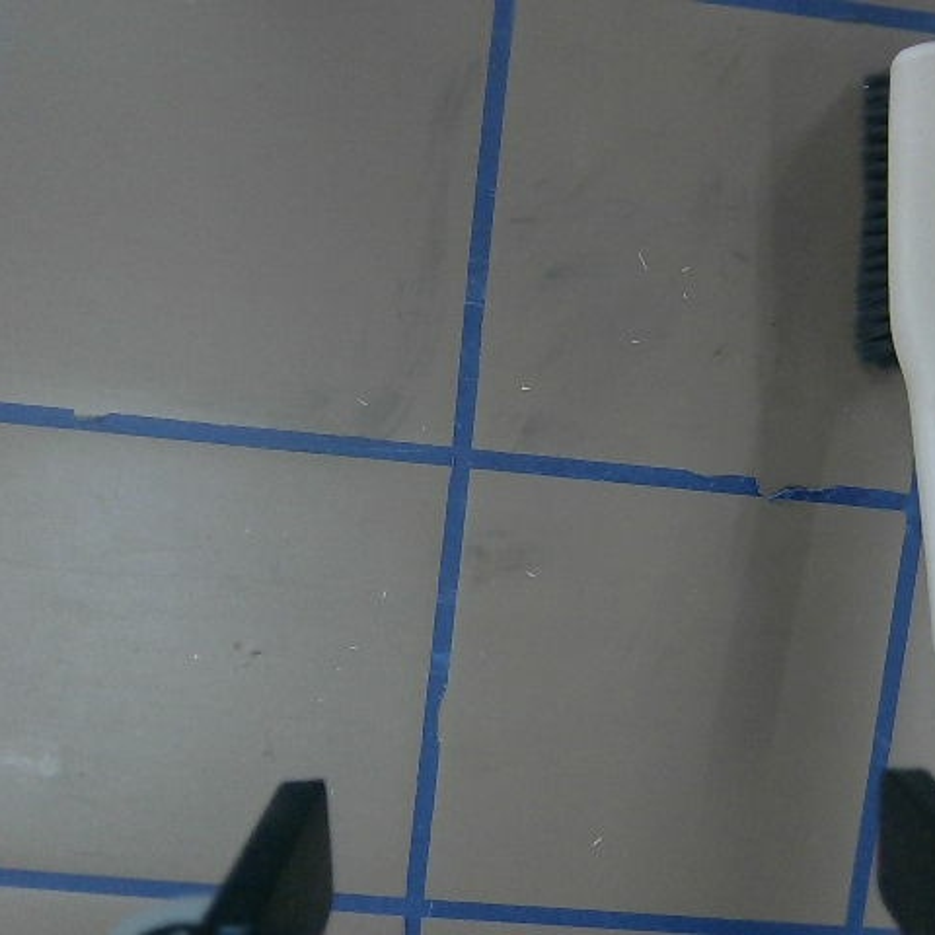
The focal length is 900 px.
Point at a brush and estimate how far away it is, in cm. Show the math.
Position in the image: (918, 261)
Endpoints: (911, 48), (930, 611)
Span in pixels = √((930 - 911)² + (611 - 48)²) = 563 px
True span ≈ 24.9 cm
Distance = focal length × true span / span in pixels = 900 × 24.9 / 563 = 39.8 cm
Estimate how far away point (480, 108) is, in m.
0.437
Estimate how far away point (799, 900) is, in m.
0.489
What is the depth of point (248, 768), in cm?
46.4
